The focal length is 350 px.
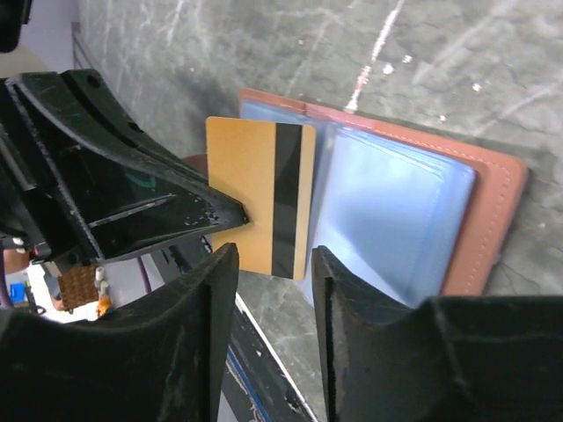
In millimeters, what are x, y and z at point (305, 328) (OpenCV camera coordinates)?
(11, 74, 212)

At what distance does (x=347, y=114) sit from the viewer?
0.155 metres

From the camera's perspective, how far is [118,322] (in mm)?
67

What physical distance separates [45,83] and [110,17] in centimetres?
28.5

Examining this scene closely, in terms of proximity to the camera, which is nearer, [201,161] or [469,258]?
[469,258]

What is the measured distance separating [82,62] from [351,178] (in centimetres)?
55.5

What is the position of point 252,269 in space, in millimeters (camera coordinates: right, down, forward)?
(-20, 35, 196)

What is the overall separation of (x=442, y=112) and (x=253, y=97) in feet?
0.361

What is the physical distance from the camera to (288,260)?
189mm

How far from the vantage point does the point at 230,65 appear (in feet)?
0.726

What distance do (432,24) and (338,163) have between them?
0.064 m

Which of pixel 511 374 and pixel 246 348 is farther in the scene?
pixel 246 348

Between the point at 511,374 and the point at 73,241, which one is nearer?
the point at 511,374

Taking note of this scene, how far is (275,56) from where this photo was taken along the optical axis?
0.609ft

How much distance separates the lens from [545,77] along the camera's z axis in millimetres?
99

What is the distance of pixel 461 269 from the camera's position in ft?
0.386

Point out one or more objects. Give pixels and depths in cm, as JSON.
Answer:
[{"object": "gold card", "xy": [247, 194], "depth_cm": 17.7}]

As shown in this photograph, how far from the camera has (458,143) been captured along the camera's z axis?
0.380ft
